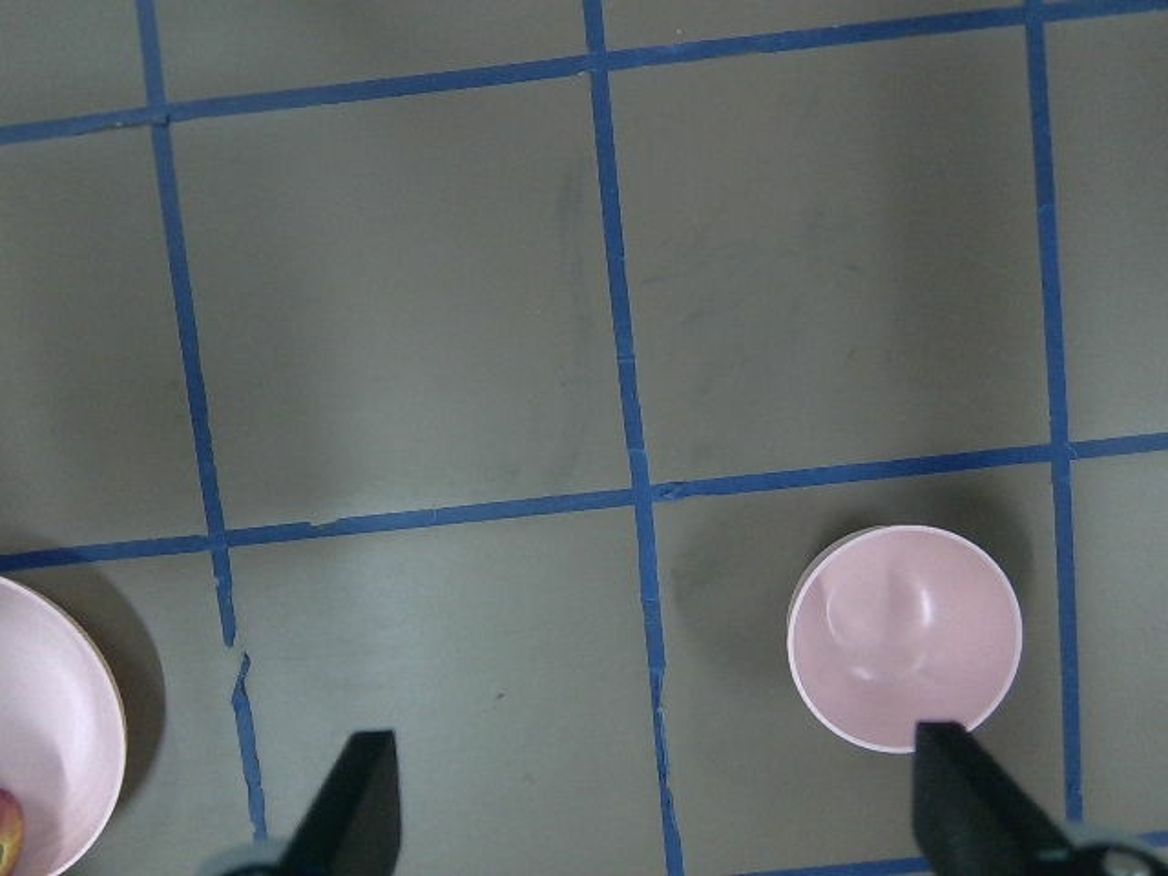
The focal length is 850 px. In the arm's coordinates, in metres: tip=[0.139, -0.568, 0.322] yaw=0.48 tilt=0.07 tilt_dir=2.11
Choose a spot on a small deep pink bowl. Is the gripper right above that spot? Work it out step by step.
Small deep pink bowl: pixel (904, 637)
Where the gripper would land: (617, 522)
Gap right in the image ≈ 0.160 m
Gap up in the image ≈ -0.067 m
Image right, in the arm's axes = (cos(yaw), sin(yaw)) = (cos(0.48), sin(0.48)) = (0.887, 0.462)
Image up, in the arm's axes = (-sin(yaw), cos(yaw)) = (-0.462, 0.887)
Move = gap right × image right + gap up × image up = 0.160 × (0.887, 0.462) + (-0.067) × (-0.462, 0.887) = (0.173, 0.014) m
Target = tip + move = (0.139, -0.568) + (0.173, 0.014) = (0.312, -0.554) m
Distance to move = √(0.173² + 0.014²) = 0.174 m
Lined up (within 0.02 m)? 0.174 ≥ 0.02, so no
